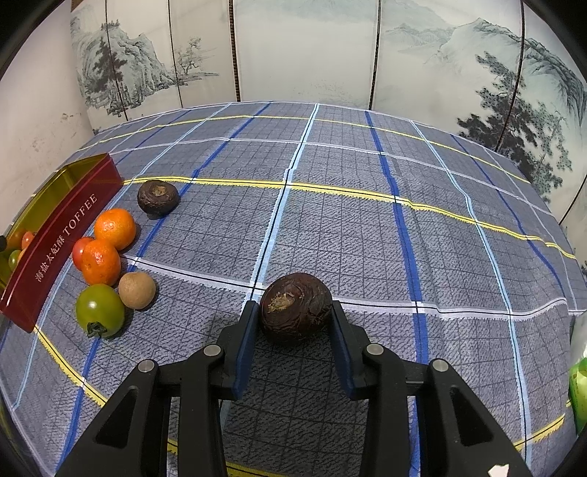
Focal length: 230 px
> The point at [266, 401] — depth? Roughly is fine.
Its depth is about 0.10 metres.
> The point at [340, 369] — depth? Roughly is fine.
It's about 0.08 metres away.
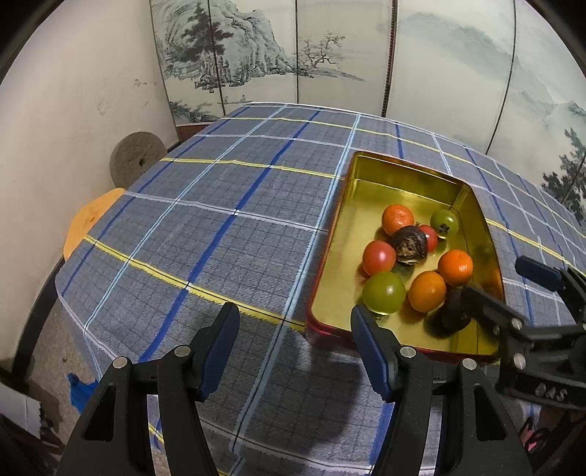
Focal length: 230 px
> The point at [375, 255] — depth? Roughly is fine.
Its depth is about 0.19 metres.
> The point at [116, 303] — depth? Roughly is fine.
It's about 0.19 metres away.
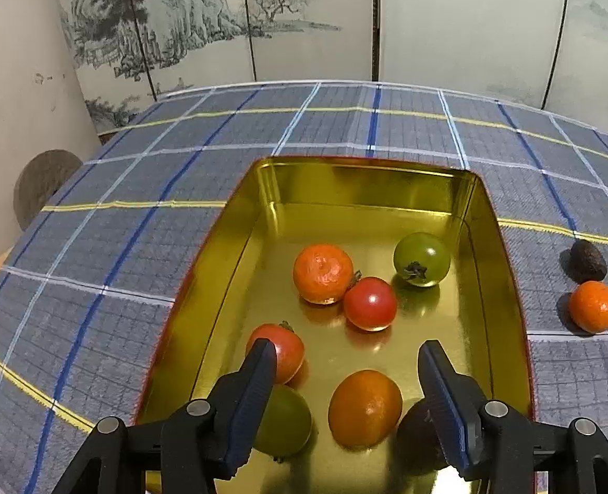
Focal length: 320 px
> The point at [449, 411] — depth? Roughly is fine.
Its depth is about 0.07 metres.
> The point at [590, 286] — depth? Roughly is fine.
It's about 0.15 metres away.
